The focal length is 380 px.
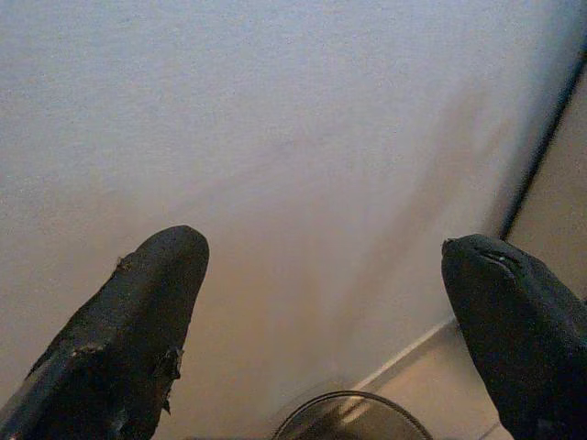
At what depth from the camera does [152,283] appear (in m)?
0.071

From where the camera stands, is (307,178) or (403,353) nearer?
(307,178)

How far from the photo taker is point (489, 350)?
0.264 ft

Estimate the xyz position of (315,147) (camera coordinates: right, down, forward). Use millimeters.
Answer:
(15, -59, 303)

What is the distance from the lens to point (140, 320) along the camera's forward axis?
0.065m

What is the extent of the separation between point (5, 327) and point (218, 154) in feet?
0.577

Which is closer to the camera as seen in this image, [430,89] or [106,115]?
[106,115]

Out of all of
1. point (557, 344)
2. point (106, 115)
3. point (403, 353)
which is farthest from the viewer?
point (403, 353)

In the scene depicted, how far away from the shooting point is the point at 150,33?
0.191m

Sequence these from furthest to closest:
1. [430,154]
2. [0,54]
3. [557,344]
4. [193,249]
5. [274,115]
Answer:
1. [430,154]
2. [274,115]
3. [0,54]
4. [193,249]
5. [557,344]

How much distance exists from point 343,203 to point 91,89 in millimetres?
241

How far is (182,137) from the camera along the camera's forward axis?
23.3 centimetres

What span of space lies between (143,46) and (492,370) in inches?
8.10

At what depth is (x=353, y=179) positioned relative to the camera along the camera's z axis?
357 millimetres

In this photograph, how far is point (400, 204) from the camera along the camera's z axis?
43.0cm

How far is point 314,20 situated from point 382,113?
0.113m

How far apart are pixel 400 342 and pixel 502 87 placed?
0.517 metres

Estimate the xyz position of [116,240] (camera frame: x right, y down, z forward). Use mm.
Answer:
(-120, 14, 247)

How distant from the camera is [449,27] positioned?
0.310 meters

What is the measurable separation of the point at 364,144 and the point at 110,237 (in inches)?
8.65

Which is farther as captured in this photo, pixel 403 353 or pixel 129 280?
pixel 403 353

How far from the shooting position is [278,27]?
0.745ft

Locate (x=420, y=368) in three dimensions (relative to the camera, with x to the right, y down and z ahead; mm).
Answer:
(266, 321, 812)
